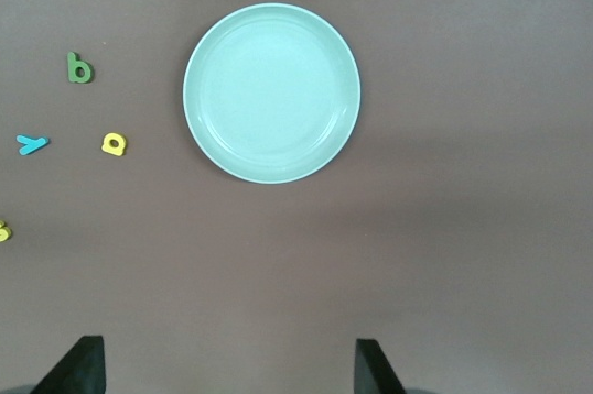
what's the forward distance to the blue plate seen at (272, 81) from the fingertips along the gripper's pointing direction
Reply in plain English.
Ignoring sideways offset, the blue plate seen at (272, 81) is ahead of the fingertips along the gripper's axis by 34.6 centimeters.
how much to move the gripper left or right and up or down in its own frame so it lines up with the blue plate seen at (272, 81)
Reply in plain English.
The alignment correction needed for the blue plate seen at (272, 81) in the gripper frame is 2.7 centimeters to the right and 14.9 centimeters up.
